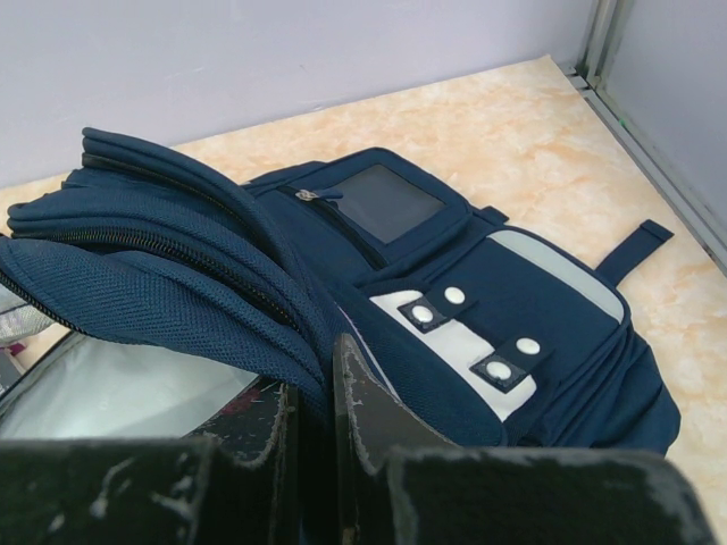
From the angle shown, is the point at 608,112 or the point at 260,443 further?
the point at 608,112

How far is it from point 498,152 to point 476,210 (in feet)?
0.335

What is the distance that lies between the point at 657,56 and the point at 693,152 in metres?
0.112

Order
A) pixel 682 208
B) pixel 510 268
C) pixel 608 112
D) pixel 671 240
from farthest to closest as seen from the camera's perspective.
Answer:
pixel 608 112, pixel 682 208, pixel 671 240, pixel 510 268

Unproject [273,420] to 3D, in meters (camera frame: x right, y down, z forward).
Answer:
(-0.015, 0.025, 0.082)

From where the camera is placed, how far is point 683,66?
1.645 ft

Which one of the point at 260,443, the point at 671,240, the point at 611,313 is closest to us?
the point at 260,443

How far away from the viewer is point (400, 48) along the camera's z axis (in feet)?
1.867

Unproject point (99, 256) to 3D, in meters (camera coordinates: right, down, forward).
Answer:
(-0.070, -0.004, 0.126)

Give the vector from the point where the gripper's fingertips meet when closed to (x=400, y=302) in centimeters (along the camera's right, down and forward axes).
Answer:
(3.9, 0.1, 21.3)

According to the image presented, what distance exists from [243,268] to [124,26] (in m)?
0.479

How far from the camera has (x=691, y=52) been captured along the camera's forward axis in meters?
0.487

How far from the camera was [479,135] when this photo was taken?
1.801 ft

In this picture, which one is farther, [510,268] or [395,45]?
[395,45]

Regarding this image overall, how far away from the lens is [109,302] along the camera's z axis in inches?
4.57

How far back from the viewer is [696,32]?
475 mm

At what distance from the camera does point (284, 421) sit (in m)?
0.083

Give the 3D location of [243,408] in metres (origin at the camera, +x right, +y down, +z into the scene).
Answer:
(-0.022, 0.025, 0.087)

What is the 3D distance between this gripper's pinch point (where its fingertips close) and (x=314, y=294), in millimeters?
15

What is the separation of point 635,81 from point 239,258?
605mm

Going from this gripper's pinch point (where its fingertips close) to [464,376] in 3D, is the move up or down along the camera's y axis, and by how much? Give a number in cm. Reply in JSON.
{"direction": "down", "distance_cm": 4.3}

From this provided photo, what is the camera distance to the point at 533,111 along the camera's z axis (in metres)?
0.562

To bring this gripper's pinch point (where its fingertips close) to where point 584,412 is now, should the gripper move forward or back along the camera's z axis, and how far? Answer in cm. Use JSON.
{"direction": "forward", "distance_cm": 17.3}

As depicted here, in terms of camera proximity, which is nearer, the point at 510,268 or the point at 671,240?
the point at 510,268

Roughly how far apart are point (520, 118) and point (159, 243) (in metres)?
0.511

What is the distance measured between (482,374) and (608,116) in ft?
1.332

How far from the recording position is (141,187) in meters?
0.163
